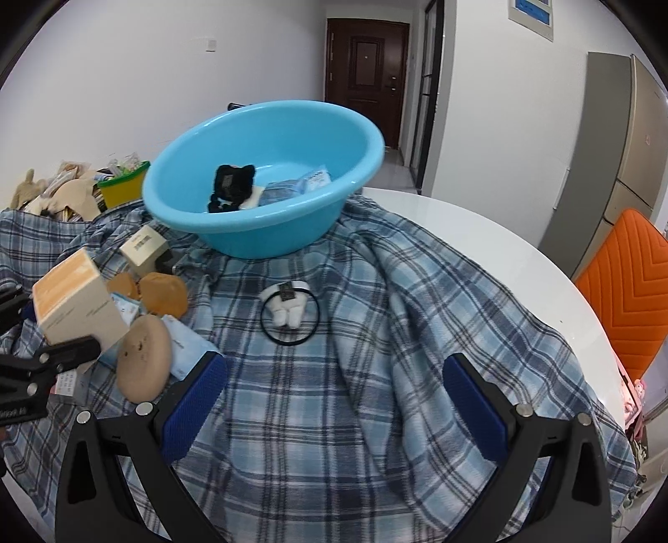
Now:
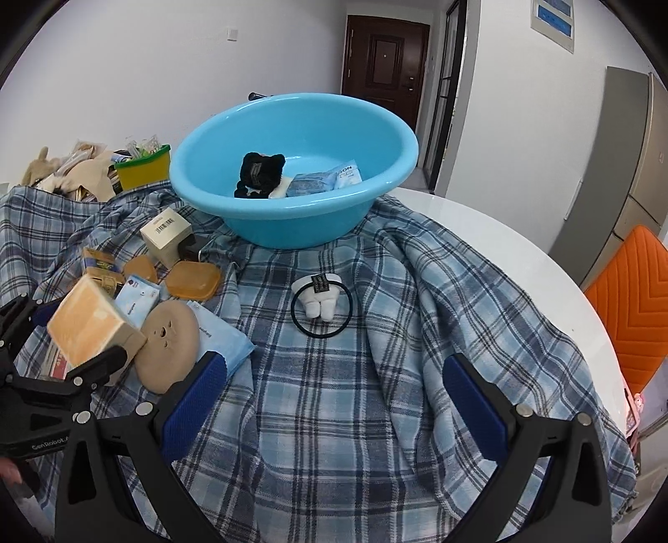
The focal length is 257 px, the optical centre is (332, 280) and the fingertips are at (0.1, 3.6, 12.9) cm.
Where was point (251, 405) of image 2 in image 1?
[222, 413]
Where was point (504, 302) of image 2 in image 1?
[482, 299]
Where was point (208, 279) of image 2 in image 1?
[182, 293]
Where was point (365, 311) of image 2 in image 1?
[331, 316]
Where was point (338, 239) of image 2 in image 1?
[310, 245]
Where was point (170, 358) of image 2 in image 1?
[146, 371]
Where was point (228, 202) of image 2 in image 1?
[198, 217]
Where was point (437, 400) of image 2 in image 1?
[405, 405]
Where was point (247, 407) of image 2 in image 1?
[218, 415]
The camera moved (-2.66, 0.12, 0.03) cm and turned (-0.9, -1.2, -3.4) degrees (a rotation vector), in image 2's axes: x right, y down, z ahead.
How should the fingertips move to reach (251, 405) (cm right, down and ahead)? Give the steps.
Match in image 1: (222, 413)
Lens distortion: too large to triangulate
Estimated depth: about 16.2 cm
Right of the camera: about -5.8 cm
Down from the camera: about 9.0 cm
From the fingertips = (right, down, depth) - fingertips = (-5.8, 9.0, 16.2) - (0.1, 3.6, 12.9) = (-5.9, 5.4, 3.3) cm
Is that point where the fingertips would close? no
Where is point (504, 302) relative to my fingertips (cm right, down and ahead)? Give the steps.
Match in image 1: (482, 299)
Lens distortion: too large to triangulate
Estimated depth: about 23.5 cm
Right of the camera: about 18.8 cm
Down from the camera: about 2.5 cm
From the fingertips = (right, down, depth) - fingertips = (18.8, 2.5, 23.5) - (0.1, 3.6, 12.9) = (18.7, -1.1, 10.6) cm
Is that point where the fingertips would close? no
